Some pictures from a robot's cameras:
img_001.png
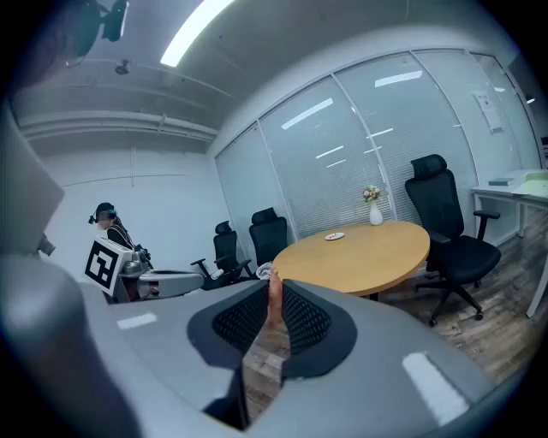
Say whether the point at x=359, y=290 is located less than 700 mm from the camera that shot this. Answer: yep
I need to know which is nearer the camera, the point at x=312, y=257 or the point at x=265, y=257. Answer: point at x=312, y=257
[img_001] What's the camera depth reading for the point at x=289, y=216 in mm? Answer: 1529
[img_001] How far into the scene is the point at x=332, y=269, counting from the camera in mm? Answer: 532
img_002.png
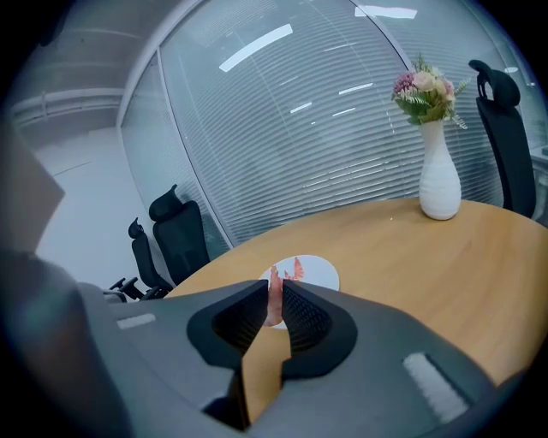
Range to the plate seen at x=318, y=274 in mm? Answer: 204
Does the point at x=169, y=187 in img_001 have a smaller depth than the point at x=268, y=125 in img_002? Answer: nope
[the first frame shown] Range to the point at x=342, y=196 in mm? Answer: 1194
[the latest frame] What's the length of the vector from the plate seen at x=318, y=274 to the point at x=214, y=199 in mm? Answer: 668
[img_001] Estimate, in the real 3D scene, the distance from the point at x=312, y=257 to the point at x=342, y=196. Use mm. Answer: 788
